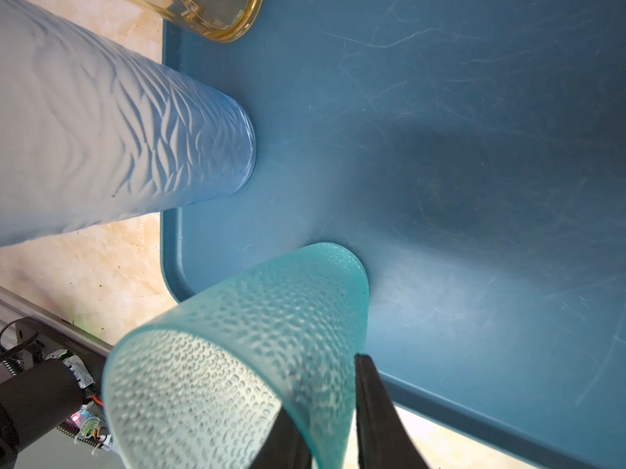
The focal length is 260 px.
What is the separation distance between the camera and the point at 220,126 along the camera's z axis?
0.494 ft

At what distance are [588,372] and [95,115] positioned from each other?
10.00 inches

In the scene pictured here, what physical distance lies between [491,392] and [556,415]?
0.035 metres

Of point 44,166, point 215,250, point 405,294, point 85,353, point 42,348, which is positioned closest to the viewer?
point 44,166

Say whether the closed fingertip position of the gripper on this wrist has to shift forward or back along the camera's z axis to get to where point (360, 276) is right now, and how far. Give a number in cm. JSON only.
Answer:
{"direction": "forward", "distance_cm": 5.7}

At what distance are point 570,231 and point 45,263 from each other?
467 mm

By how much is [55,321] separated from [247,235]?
0.295 meters

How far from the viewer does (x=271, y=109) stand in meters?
0.174

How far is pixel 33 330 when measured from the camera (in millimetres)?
332

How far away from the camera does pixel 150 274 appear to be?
25.5 cm

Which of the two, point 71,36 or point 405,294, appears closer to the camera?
point 71,36

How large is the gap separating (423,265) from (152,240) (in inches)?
8.96

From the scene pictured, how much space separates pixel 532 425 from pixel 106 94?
0.862 ft

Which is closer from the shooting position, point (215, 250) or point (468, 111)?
point (468, 111)

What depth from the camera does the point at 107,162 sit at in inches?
3.95

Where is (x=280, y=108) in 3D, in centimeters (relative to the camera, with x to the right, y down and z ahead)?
(-2.0, -7.7, 17.2)

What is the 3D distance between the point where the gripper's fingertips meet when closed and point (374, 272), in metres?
0.085

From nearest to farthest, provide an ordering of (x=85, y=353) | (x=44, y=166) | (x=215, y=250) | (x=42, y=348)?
(x=44, y=166)
(x=215, y=250)
(x=85, y=353)
(x=42, y=348)

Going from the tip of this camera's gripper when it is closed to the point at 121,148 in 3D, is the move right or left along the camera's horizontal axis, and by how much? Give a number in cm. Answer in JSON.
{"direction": "left", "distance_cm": 7.9}

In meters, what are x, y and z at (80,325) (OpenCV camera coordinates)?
(-0.257, 0.095, 0.315)

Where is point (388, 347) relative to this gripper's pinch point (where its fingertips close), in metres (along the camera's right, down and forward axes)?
(0.044, 0.022, 0.081)

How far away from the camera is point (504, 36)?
4.77 inches

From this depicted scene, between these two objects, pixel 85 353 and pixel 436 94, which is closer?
pixel 436 94

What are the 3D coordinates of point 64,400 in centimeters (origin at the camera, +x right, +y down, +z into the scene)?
(-25.0, 15.7, 28.9)

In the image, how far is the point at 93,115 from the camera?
0.309ft

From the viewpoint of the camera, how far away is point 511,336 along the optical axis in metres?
0.146

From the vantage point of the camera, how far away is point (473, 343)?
15.4 centimetres
